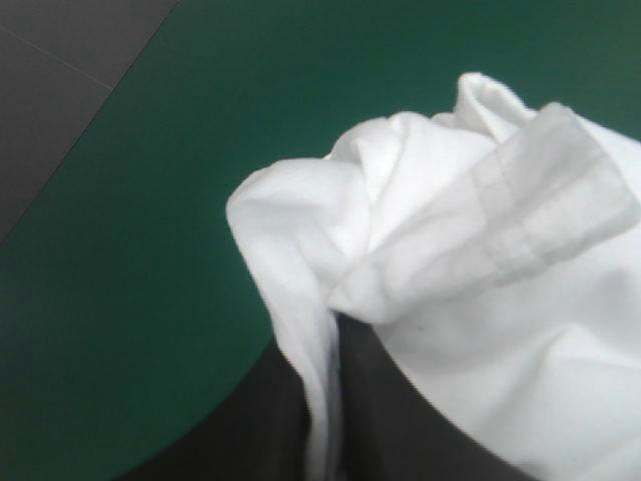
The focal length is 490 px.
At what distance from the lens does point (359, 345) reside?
0.327 ft

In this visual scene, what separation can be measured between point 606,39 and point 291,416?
0.767 feet

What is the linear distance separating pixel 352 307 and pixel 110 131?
1.568 feet

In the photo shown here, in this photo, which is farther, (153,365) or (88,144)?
(88,144)

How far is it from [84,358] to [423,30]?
1.168 feet

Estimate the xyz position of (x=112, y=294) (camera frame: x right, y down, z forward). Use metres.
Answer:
(-0.171, 0.064, 0.412)

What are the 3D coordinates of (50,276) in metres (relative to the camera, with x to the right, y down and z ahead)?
(-0.263, 0.058, 0.489)

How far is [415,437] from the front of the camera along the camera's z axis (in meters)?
0.070

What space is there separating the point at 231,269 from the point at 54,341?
0.221m

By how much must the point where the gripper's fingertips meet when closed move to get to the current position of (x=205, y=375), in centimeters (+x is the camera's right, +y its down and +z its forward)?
(-7.3, 6.8, 19.3)

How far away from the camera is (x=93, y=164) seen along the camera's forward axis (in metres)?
0.513

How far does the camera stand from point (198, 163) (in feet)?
1.298

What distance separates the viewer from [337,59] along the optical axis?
33.5cm

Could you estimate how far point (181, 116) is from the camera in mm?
435

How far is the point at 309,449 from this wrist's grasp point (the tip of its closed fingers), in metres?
0.036

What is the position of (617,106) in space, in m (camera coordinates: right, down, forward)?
(0.128, -0.047, 0.214)

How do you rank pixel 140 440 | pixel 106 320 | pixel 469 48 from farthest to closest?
pixel 106 320, pixel 140 440, pixel 469 48

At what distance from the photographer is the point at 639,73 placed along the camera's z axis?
0.697 ft

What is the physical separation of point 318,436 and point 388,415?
18mm

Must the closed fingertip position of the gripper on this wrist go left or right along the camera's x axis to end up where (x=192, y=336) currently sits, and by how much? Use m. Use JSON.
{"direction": "left", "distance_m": 0.087}

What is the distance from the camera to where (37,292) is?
0.495 meters

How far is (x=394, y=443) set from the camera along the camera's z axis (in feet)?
0.223

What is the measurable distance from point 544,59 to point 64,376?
42.0cm

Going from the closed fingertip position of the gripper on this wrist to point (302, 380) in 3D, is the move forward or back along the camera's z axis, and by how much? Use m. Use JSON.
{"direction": "back", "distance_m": 0.035}

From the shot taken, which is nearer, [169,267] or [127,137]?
[169,267]

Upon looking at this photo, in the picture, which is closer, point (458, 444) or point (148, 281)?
point (458, 444)

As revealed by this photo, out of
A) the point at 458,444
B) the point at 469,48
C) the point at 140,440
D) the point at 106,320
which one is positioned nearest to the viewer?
the point at 458,444
